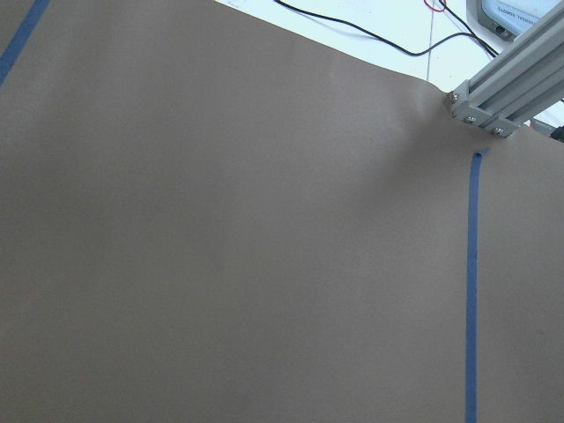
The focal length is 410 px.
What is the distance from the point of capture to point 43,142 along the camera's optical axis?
28.4cm

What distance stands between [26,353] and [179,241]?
0.112 metres

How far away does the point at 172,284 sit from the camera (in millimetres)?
279

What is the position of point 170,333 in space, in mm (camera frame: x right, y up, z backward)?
(-73, -79, -269)

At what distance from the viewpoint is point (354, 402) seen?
29.0cm

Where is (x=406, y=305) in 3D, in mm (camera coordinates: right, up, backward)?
(99, -73, -327)

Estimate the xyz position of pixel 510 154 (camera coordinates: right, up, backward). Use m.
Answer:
(0.232, 0.060, -0.416)

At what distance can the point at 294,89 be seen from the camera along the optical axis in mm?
362

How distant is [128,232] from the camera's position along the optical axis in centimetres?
28.1

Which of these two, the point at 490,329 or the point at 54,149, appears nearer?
the point at 54,149

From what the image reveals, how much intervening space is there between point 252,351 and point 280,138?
0.555 feet

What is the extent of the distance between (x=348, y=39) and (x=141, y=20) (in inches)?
11.84

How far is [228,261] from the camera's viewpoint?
11.65 inches

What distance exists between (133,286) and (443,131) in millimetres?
312

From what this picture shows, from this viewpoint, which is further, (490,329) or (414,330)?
(490,329)

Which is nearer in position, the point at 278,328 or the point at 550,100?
the point at 278,328

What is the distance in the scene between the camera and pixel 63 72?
11.98 inches

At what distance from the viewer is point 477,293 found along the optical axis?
1.152 feet

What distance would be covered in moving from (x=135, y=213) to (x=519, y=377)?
332mm

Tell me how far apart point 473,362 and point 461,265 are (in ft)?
0.260

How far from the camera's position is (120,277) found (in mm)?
271

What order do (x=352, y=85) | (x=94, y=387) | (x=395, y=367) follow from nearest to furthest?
(x=94, y=387)
(x=395, y=367)
(x=352, y=85)

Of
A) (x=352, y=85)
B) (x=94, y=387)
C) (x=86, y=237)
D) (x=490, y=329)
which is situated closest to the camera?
(x=94, y=387)
